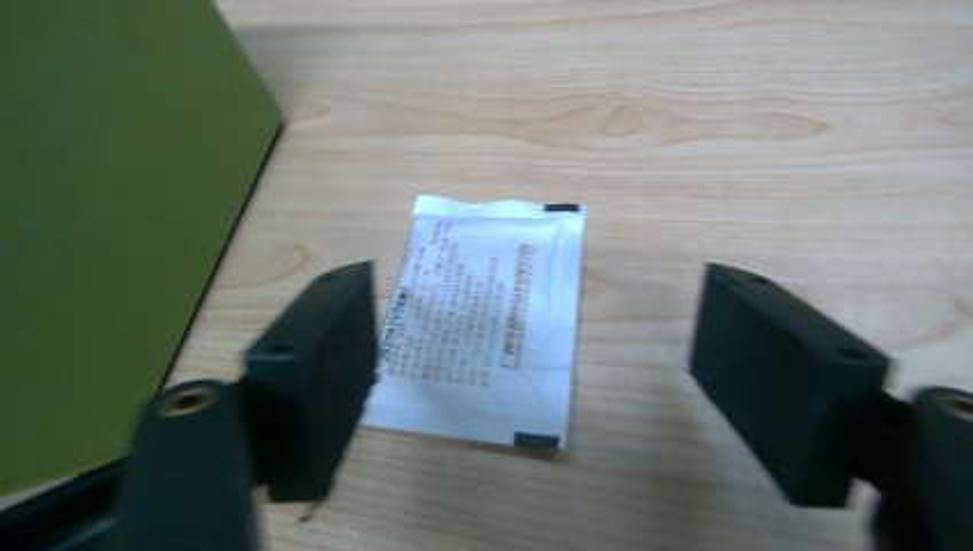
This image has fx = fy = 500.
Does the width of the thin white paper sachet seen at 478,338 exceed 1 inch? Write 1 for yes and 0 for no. 1
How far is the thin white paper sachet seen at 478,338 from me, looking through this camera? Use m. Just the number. 0.124
